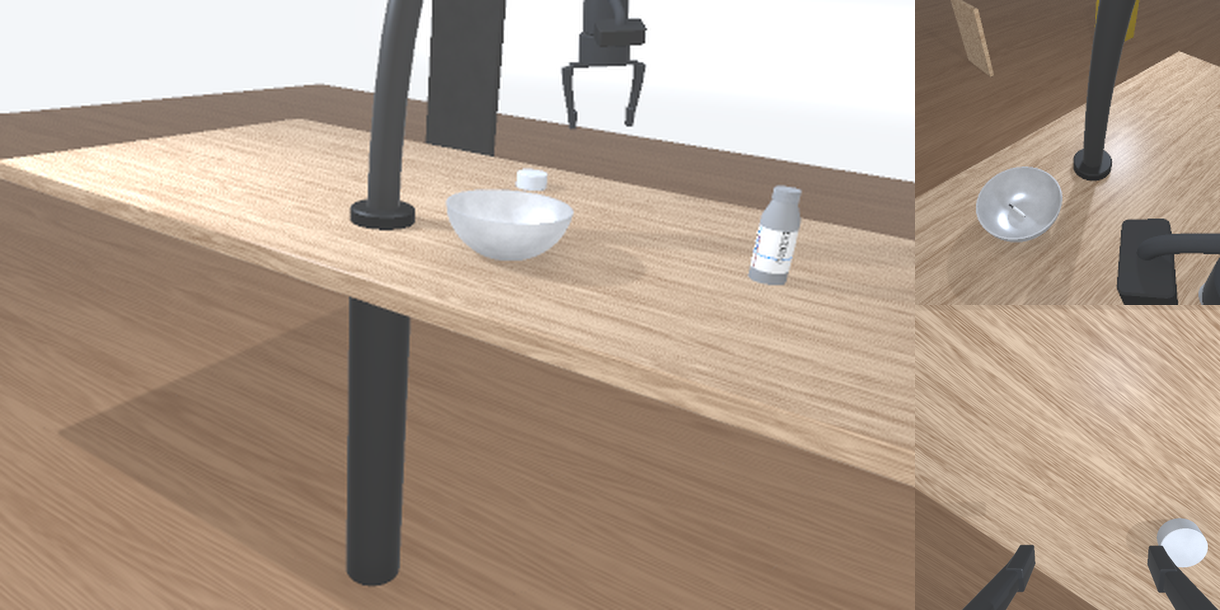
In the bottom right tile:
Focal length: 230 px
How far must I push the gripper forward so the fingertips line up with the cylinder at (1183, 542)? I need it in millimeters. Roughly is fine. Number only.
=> 83
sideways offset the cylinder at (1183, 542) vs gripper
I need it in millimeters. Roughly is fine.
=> right: 100
